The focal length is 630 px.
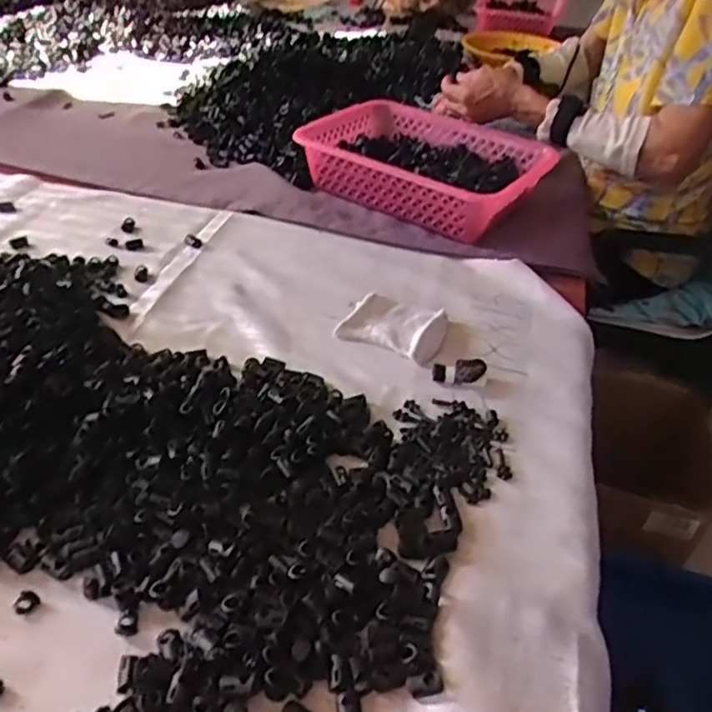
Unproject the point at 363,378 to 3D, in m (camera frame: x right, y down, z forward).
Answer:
(0.007, 0.020, 0.552)

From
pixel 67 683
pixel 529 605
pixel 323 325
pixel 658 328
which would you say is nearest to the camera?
pixel 67 683

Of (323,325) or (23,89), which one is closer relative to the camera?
(323,325)

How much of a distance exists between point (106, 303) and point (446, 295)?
0.34 metres

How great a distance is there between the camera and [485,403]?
530 mm

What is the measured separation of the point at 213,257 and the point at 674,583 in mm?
600

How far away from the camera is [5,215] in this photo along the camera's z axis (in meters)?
0.74

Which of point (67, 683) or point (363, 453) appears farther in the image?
point (363, 453)

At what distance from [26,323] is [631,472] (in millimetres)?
623

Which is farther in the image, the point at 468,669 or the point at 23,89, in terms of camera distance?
the point at 23,89

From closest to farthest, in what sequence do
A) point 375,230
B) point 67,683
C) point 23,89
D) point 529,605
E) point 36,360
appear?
1. point 67,683
2. point 529,605
3. point 36,360
4. point 375,230
5. point 23,89

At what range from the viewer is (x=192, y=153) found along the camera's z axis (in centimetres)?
88.0

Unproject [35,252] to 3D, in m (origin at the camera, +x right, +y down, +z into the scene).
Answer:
(-0.346, -0.112, 0.677)

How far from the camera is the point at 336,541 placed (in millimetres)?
416

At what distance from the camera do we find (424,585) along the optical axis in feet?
1.30

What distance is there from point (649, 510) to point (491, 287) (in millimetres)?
316

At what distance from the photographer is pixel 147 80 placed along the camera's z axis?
42.57 inches

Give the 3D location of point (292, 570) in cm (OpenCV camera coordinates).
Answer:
(-4.1, 13.7, 40.0)

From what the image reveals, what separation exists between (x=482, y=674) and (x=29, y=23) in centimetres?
129.0

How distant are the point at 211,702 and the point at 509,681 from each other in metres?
0.17

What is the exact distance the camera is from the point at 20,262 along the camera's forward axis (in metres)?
0.57

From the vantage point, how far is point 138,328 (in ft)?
1.93

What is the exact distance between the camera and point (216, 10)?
1226 millimetres
